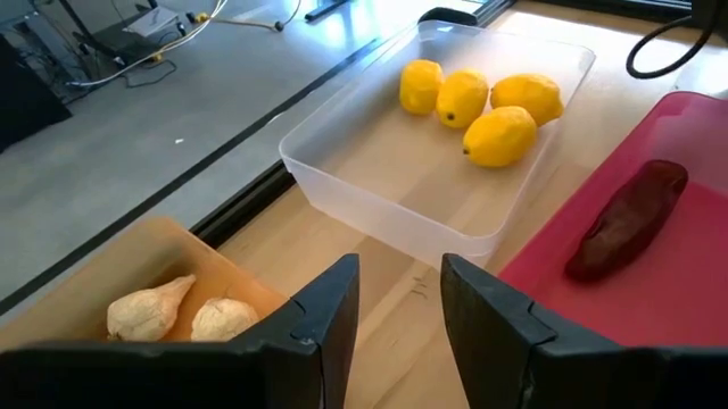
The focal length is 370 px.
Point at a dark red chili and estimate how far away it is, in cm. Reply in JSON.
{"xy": [626, 219], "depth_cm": 25.7}
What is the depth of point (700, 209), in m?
0.290
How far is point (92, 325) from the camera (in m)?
0.257
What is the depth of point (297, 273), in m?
0.297
